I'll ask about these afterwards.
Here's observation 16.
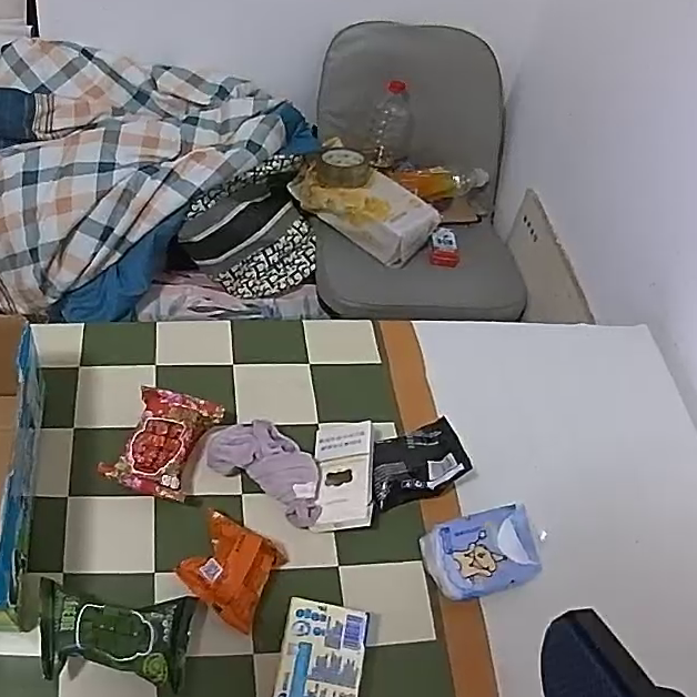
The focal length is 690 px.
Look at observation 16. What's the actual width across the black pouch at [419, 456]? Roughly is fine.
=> 0.07 meters
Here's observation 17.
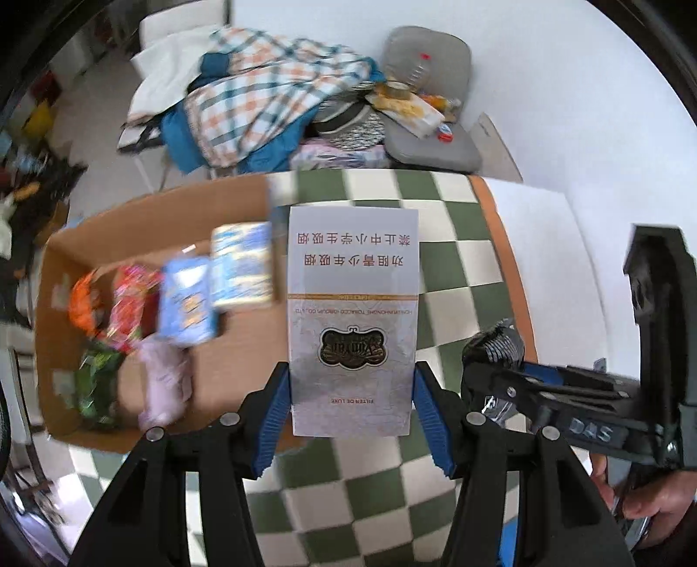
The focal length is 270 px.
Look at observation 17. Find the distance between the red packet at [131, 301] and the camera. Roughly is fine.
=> 0.25 meters
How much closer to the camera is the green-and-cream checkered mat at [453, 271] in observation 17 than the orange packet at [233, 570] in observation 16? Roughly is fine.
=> 0.15 meters
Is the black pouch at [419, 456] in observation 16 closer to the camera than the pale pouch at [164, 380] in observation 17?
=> No
